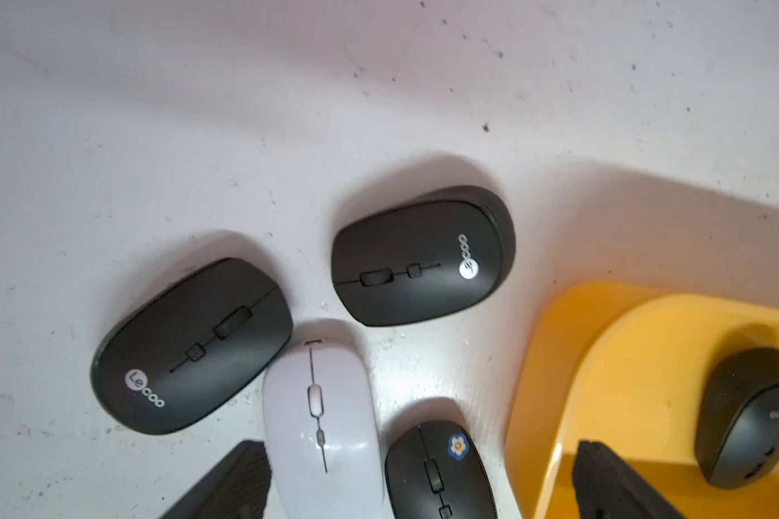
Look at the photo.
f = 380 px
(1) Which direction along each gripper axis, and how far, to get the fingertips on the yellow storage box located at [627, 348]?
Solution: right by 0.133 metres; down by 0.072 metres; forward by 0.126 metres
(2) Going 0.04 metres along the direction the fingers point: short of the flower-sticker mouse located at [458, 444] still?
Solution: yes
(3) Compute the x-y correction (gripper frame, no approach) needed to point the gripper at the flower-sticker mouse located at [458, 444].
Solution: right by 0.024 metres; down by 0.104 metres
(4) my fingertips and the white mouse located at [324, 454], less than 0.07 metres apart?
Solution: no
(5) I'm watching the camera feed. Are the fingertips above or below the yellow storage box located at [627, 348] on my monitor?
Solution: below
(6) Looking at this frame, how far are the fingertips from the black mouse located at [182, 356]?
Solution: approx. 0.132 metres
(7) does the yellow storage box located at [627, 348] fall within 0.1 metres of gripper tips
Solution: no
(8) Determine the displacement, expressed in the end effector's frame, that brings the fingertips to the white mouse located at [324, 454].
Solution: left by 0.049 metres; down by 0.090 metres; forward by 0.069 metres
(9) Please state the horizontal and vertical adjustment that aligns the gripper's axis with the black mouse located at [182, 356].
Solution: left by 0.108 metres; down by 0.030 metres
